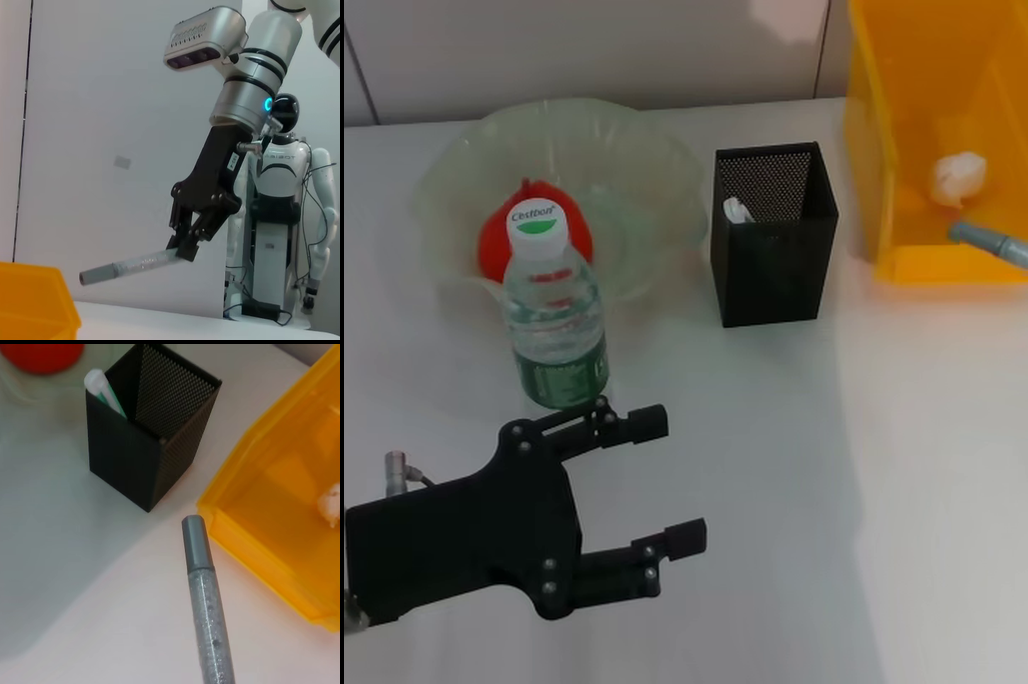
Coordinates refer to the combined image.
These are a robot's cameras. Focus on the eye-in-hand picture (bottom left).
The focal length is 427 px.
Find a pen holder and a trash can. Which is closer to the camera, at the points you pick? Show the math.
Pen holder: pixel (149, 462), depth ~ 32.0 cm
Trash can: pixel (283, 507), depth ~ 39.0 cm
Depths: 32.0 < 39.0
Answer: pen holder
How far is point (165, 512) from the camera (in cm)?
38.8
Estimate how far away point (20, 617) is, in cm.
34.6
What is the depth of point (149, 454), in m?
0.313
